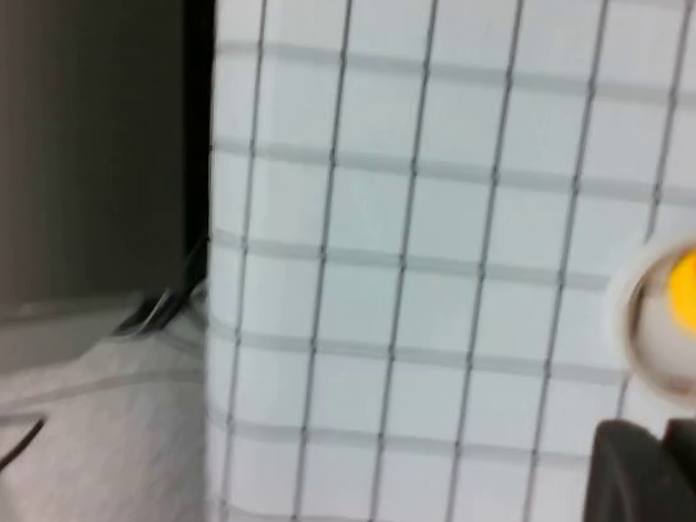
Input: Between the spot at column 84, row 293 and the spot at column 72, row 370, how much farther out is the latter?
Output: ~42.6 cm
Input: Depth to the spot at column 184, row 462, please.
Output: ~115.7 cm
Input: Work out whether the spot at column 375, row 439 or the spot at column 72, row 408 is the more distant one.
Output: The spot at column 72, row 408
